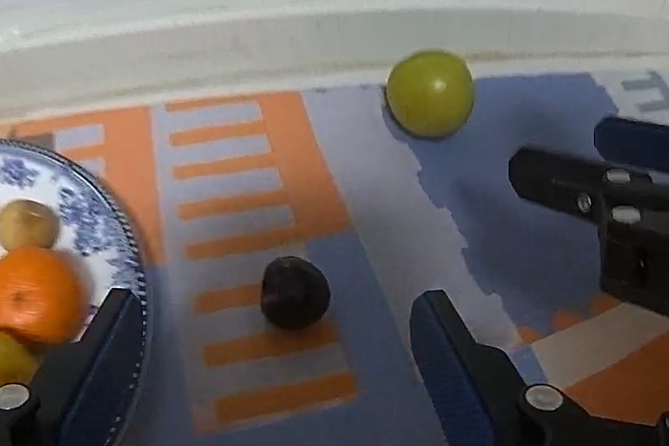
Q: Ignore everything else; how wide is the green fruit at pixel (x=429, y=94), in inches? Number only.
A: 2.0
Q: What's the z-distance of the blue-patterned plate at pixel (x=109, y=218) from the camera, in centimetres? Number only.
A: 21.4
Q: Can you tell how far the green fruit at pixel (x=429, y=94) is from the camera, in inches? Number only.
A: 10.0
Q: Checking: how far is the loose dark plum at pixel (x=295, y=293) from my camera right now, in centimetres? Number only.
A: 18.3
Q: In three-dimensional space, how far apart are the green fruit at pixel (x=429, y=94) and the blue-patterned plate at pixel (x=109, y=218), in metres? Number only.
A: 0.169
